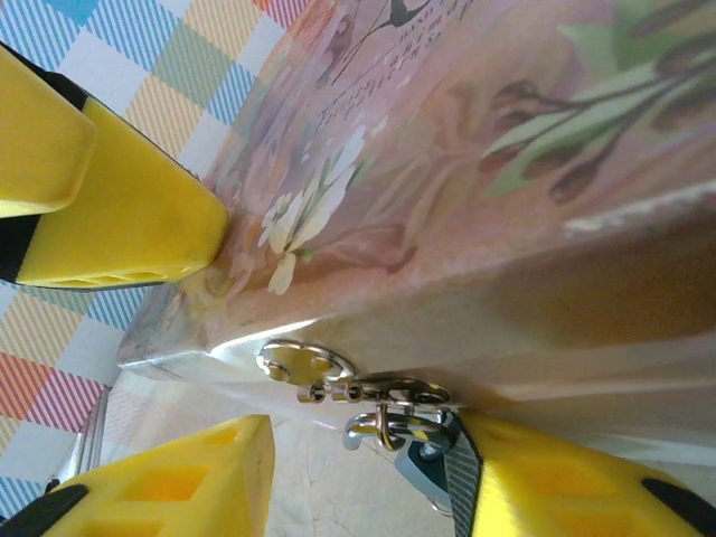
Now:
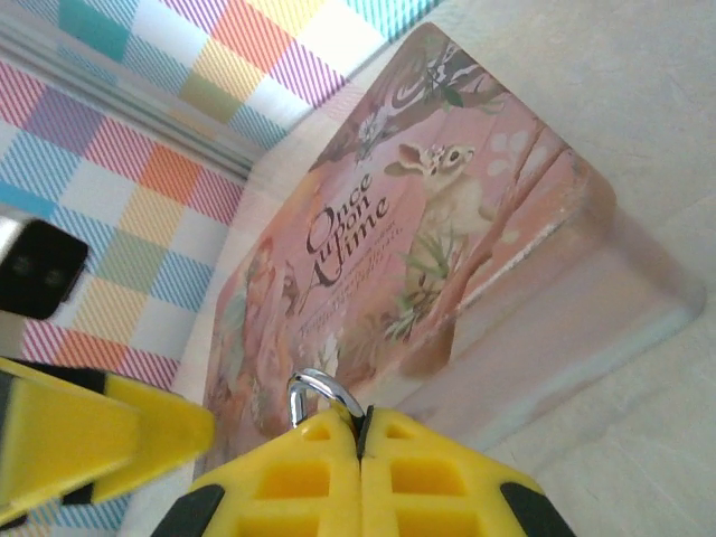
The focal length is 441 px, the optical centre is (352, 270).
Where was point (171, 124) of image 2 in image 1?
out of view
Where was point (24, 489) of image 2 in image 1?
out of view
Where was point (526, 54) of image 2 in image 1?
out of view
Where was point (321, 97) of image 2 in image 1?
out of view
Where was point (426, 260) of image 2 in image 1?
out of view
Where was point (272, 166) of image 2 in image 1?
out of view
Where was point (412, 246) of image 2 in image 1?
out of view
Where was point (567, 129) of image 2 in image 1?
out of view
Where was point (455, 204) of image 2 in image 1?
out of view
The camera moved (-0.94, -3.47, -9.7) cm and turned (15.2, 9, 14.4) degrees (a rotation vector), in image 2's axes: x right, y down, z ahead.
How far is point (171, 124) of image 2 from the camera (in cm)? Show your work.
Match in image 1: out of view, so can't triangulate
Depth ≈ 77.5 cm
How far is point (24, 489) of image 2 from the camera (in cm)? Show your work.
Match in image 1: out of view, so can't triangulate
Depth ≈ 12.2 cm
